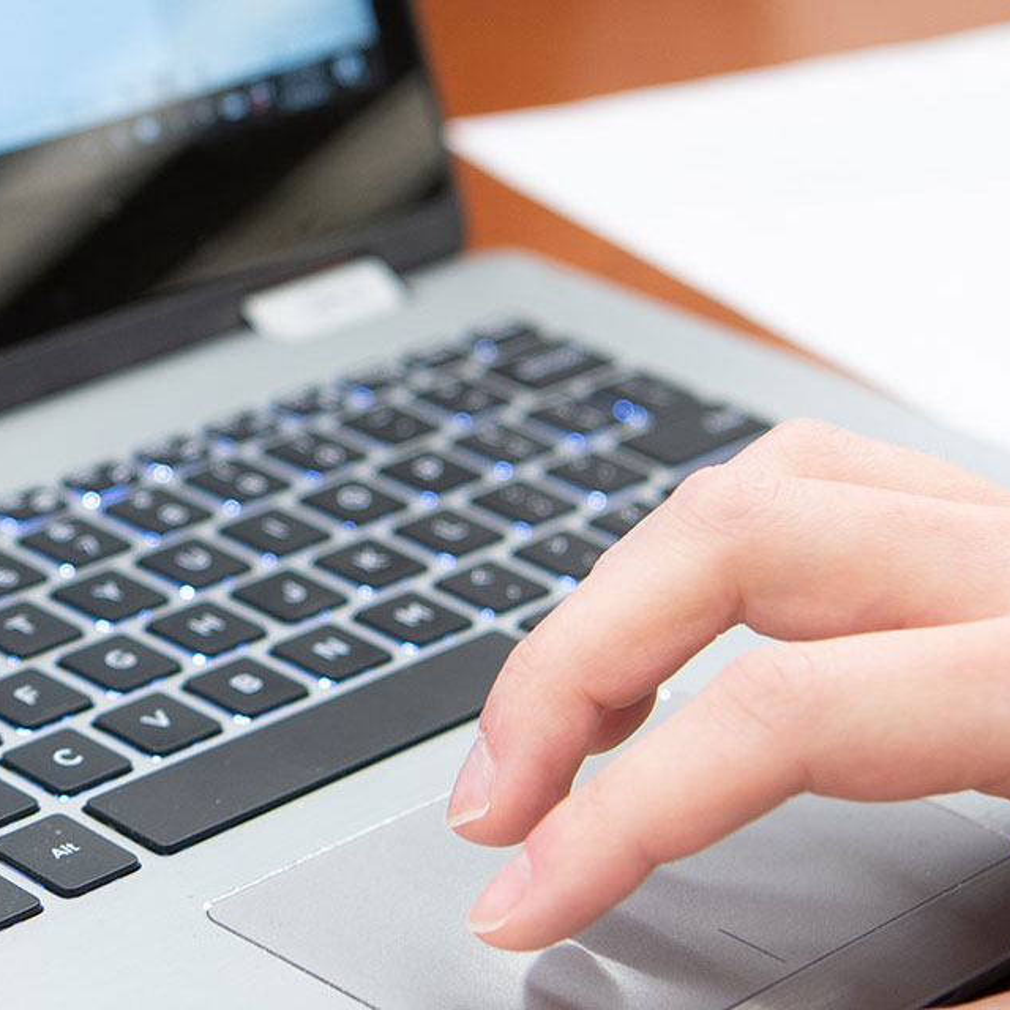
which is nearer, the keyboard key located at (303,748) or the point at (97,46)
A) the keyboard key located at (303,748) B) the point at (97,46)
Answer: A)
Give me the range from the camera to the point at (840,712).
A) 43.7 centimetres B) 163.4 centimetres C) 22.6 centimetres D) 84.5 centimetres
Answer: A)
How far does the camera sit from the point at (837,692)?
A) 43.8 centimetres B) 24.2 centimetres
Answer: A)
